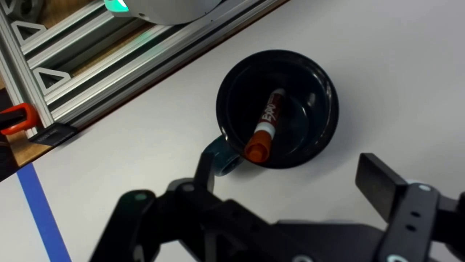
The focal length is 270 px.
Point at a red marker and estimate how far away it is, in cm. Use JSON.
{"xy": [257, 149], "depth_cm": 20.2}
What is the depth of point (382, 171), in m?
0.133
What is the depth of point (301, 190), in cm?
29.8
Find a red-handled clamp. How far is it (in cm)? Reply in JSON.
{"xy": [18, 116], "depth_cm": 29.5}
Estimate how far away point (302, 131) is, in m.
0.292
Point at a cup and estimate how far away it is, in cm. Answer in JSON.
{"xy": [273, 69], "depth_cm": 24.9}
